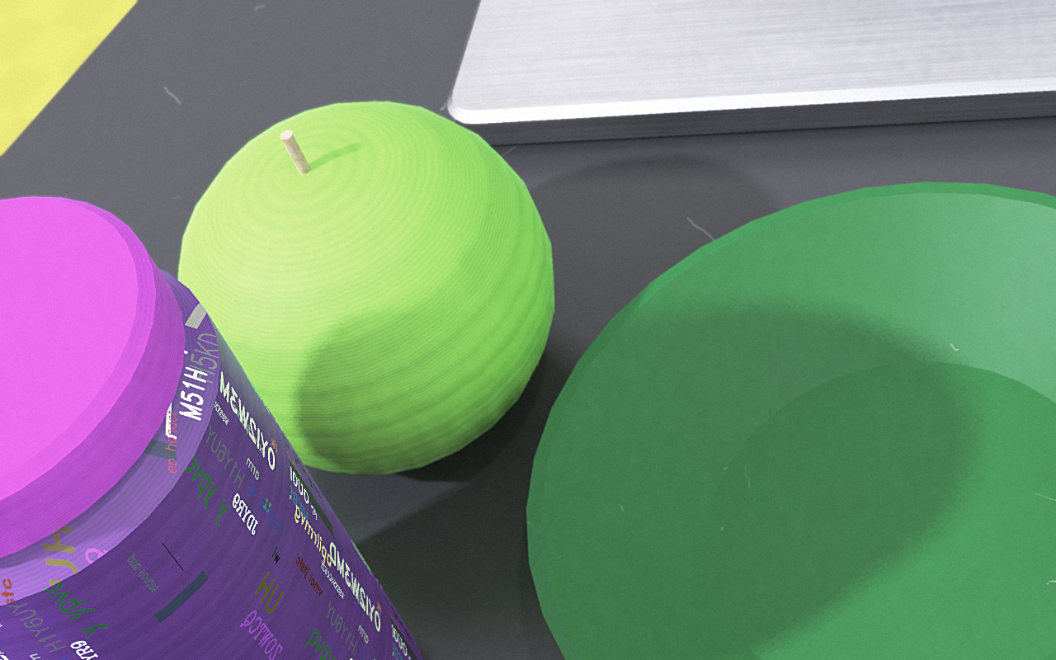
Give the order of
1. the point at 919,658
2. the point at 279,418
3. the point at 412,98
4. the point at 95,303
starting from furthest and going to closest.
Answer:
the point at 412,98 → the point at 279,418 → the point at 919,658 → the point at 95,303

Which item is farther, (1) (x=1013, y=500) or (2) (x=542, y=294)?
(2) (x=542, y=294)

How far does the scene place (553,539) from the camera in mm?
381

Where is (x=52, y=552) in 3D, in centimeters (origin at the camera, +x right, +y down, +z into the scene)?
(-7.1, 3.3, 29.1)

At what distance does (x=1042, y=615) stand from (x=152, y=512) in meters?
0.168

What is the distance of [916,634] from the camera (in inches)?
14.46

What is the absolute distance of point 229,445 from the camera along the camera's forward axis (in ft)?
1.014

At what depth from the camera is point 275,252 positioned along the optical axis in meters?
0.384

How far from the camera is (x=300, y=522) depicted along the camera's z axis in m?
0.333

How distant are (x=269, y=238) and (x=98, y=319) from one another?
9.3 cm

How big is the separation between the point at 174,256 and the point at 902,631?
0.721 feet

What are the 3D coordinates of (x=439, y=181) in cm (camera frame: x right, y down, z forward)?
(-1.8, -3.0, 38.9)

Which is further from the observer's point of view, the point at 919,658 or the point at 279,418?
the point at 279,418

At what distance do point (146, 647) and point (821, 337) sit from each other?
0.549ft

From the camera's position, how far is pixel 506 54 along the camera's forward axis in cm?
49.3

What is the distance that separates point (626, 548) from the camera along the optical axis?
15.23 inches

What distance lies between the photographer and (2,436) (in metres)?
0.285

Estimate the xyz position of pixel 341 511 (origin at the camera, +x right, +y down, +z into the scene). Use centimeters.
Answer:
(-4.1, 4.0, 43.0)

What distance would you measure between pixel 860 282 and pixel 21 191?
9.50 inches

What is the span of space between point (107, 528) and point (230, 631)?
0.035 meters

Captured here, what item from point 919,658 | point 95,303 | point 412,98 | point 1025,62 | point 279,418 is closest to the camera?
point 95,303

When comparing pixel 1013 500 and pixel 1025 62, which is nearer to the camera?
pixel 1013 500

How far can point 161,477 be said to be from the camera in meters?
0.296
